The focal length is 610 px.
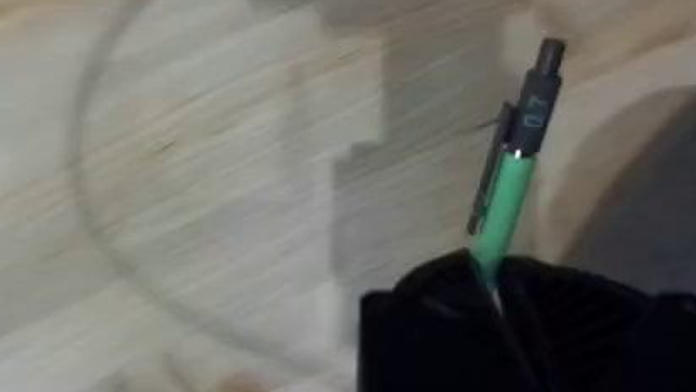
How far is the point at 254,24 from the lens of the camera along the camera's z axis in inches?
12.24

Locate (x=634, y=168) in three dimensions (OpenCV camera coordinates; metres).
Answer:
(0.155, -0.015, 0.333)

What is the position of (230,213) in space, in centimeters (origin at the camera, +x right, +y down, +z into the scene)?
(-6.2, 1.0, 32.6)

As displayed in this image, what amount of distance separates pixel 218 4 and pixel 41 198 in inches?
5.36

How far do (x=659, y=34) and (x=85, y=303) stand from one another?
1.097 feet

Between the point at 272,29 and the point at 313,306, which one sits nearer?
the point at 272,29

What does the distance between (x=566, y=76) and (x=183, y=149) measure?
20.3cm

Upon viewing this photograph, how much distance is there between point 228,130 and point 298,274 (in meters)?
0.085

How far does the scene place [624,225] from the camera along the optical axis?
0.316 m

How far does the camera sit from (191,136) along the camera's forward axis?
12.55 inches

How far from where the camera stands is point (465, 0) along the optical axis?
31.4 centimetres

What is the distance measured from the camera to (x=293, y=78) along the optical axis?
0.316 m

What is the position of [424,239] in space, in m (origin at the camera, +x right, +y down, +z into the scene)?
(0.042, 0.024, 0.334)

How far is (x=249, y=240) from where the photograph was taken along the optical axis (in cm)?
32.9

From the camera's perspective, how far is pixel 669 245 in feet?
0.918

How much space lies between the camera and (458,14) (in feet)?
1.033

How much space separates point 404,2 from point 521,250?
0.146m

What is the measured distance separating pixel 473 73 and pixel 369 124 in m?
0.060

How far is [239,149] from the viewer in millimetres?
321
